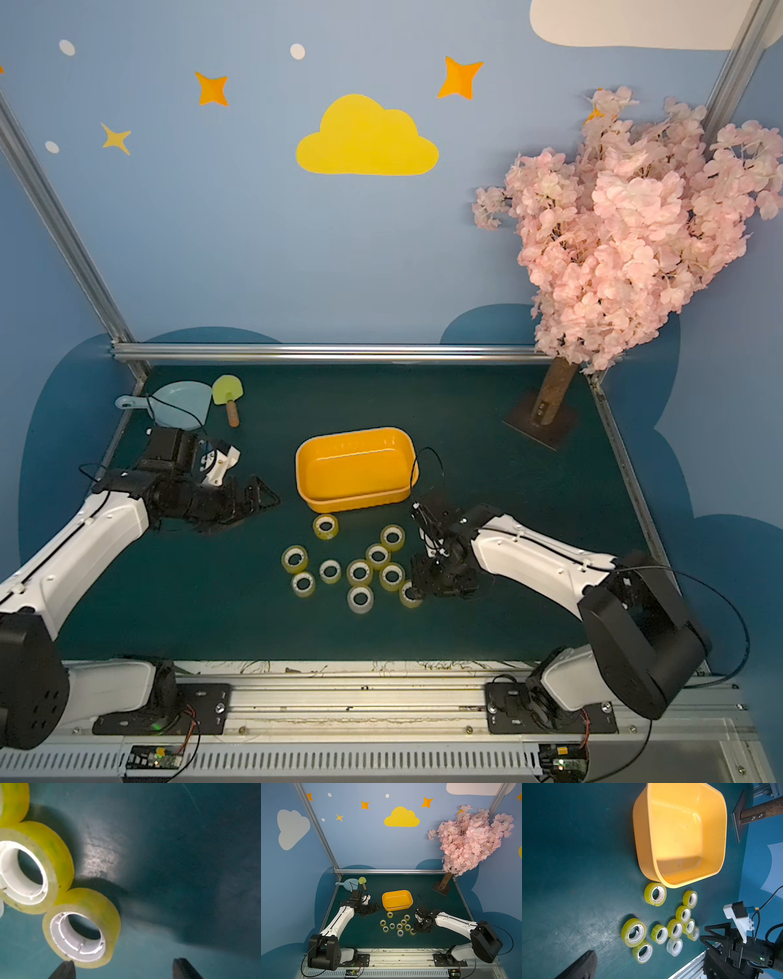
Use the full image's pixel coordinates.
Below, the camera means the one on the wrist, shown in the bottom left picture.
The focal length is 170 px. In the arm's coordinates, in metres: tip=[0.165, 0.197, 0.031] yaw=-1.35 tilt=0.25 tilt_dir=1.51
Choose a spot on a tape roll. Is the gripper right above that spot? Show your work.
Tape roll: at (106, 915)
Going straight down, the gripper lands at: (128, 942)
Offset right in the image ≈ -0.012 m
Offset up in the image ≈ 0.026 m
Image right, in the arm's axes = (cos(yaw), sin(yaw)) = (cos(-1.35), sin(-1.35)) = (0.219, -0.976)
Image up, in the arm's axes = (-sin(yaw), cos(yaw)) = (0.976, 0.219)
Move = offset right × image right + offset up × image up = -0.012 × (0.219, -0.976) + 0.026 × (0.976, 0.219) = (0.023, 0.017) m
Goal = tip + move = (0.165, 0.197) + (0.023, 0.017) = (0.188, 0.214) m
Distance to move = √(0.023² + 0.017²) = 0.029 m
Lined up (within 0.02 m)? 0.029 ≥ 0.02, so no
